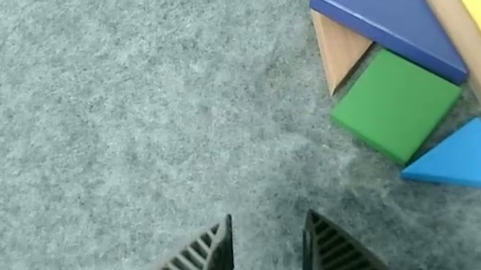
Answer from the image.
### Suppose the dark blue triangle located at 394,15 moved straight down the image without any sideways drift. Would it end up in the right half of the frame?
Yes.

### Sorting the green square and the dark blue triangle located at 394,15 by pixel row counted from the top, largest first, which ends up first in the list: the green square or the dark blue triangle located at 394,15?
The green square.

